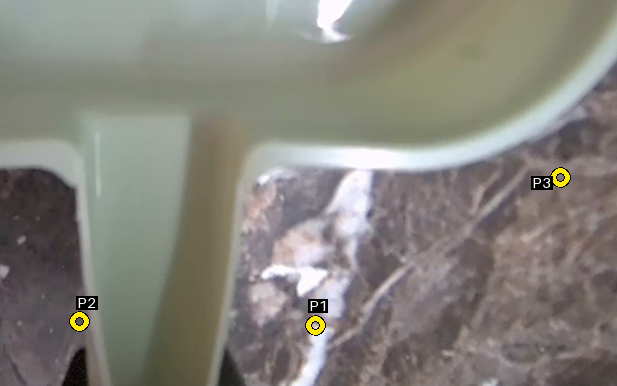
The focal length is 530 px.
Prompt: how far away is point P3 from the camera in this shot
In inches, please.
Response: 4.9 inches, roughly.

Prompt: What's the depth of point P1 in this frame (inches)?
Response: That's 5.1 inches.

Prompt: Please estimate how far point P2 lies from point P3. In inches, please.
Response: Somewhere around 4.0 inches.

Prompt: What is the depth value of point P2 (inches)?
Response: Approximately 4.5 inches.

